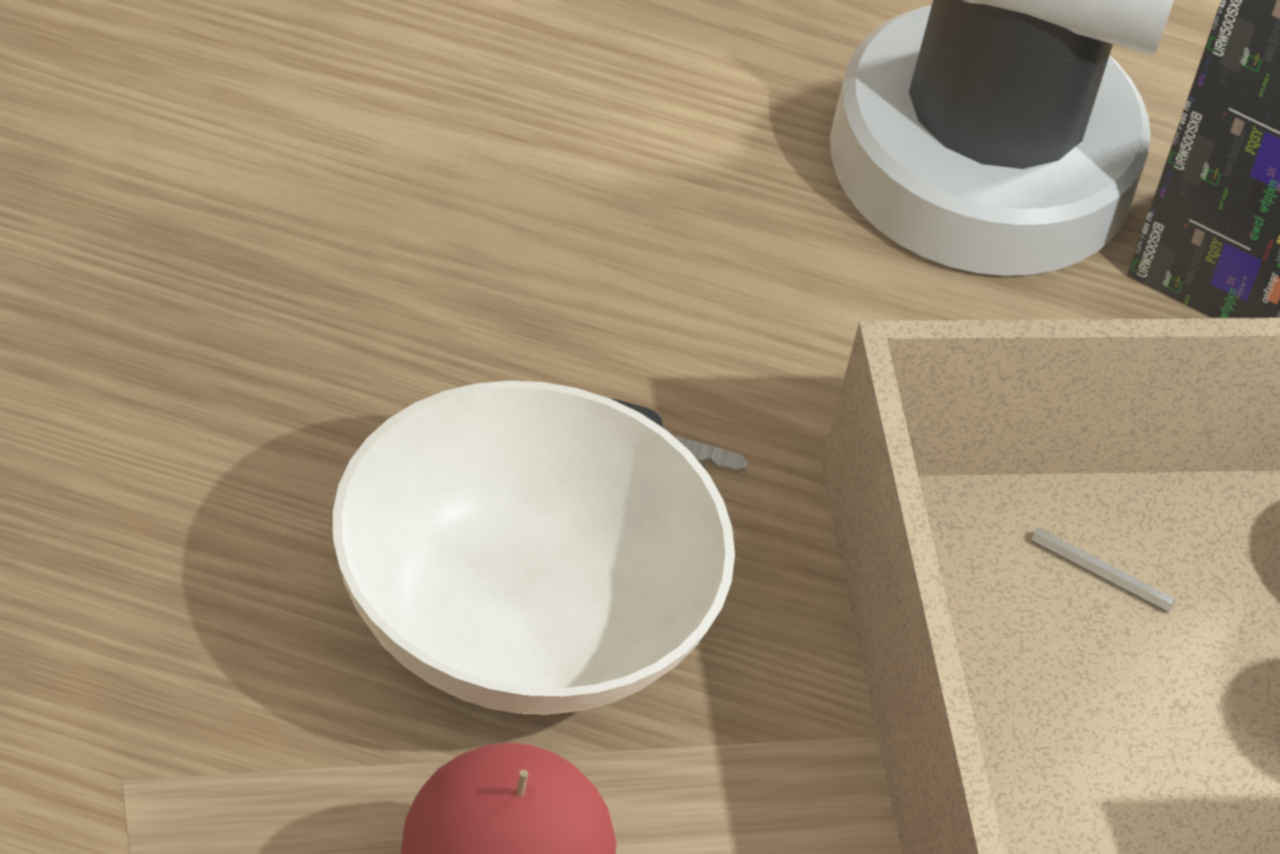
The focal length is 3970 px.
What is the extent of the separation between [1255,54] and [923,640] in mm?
258

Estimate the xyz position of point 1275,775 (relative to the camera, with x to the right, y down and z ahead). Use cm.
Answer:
(21.1, 11.6, 131.5)

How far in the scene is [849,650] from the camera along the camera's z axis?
1.329m

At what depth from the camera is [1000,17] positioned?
54.68 inches

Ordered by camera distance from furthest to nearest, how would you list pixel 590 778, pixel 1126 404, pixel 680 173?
pixel 680 173
pixel 1126 404
pixel 590 778

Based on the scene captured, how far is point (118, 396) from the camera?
135.7 centimetres

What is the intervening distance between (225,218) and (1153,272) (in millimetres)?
338

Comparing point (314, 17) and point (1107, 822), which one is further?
point (314, 17)

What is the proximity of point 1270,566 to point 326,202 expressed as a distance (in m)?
0.360

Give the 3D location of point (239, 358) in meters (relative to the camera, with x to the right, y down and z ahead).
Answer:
(-0.139, -0.024, 1.375)

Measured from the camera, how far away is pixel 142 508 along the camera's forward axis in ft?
4.352

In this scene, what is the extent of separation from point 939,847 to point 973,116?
31.1 centimetres

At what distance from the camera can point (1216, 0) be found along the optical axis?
1568 mm

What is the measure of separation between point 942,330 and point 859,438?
46 millimetres

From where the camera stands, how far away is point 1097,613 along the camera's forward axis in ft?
4.429

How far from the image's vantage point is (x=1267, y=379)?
1364mm

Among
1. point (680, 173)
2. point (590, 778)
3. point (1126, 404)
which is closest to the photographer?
point (590, 778)

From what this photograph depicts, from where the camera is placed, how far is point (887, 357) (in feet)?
4.315

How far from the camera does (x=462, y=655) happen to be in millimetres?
1299

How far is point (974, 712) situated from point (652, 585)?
0.115 meters

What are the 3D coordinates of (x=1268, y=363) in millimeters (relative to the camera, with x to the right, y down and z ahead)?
(215, -22, 1357)

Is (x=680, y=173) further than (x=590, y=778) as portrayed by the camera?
Yes
